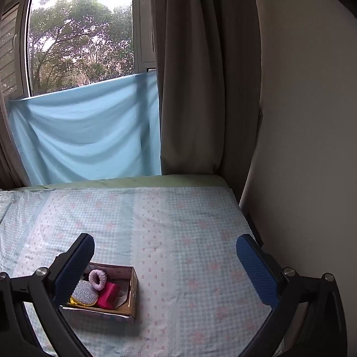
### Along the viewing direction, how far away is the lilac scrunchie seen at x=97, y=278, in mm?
Measured from the camera, the lilac scrunchie seen at x=97, y=278 is 442 millimeters away.

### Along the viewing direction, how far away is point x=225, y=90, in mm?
Measured from the camera, point x=225, y=90 is 789 millimeters away.

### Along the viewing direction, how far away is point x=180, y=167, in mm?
Measured from the camera, point x=180, y=167 is 1040 millimeters away.

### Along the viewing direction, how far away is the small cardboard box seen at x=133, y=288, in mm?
Measured from the camera, the small cardboard box seen at x=133, y=288 is 418 millimeters away.

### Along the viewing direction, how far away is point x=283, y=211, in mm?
Measured from the camera, point x=283, y=211 is 719 millimeters away.

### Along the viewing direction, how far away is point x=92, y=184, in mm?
Measured from the camera, point x=92, y=184 is 948 millimeters away.

